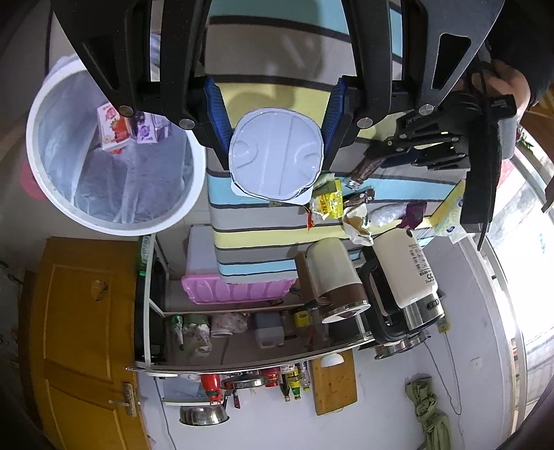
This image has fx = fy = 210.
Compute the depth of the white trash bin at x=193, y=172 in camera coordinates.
8.1 inches
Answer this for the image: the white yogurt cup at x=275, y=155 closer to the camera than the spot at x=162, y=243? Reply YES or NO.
YES
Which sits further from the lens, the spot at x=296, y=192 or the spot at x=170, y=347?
The spot at x=170, y=347
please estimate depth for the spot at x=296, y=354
43.4 inches
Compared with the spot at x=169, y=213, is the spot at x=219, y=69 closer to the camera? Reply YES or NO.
YES
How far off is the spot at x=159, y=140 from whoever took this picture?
10.6 inches
